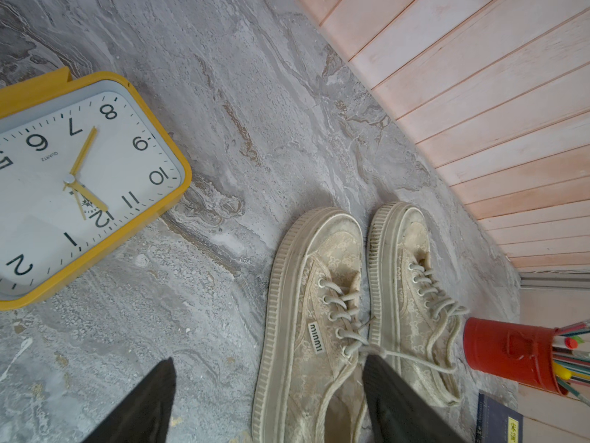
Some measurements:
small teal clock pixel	Not visible
yellow-framed clock (x, y)	(37, 192)
